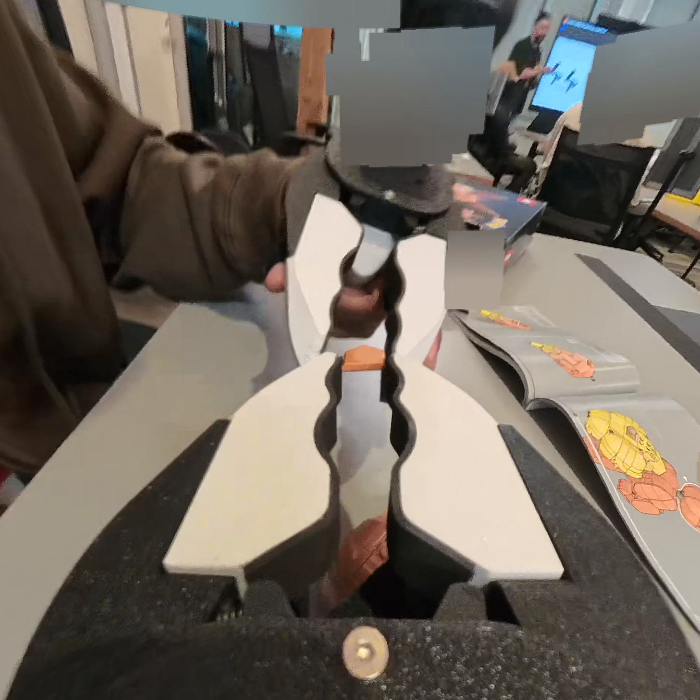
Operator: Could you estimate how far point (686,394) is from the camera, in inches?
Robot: 15.1 inches
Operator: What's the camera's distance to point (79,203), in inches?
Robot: 12.2 inches
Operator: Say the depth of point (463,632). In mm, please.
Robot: 49 millimetres
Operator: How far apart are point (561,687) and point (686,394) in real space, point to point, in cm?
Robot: 47.1 centimetres
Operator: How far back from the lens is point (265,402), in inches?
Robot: 4.0 inches
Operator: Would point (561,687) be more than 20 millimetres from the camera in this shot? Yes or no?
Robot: Yes
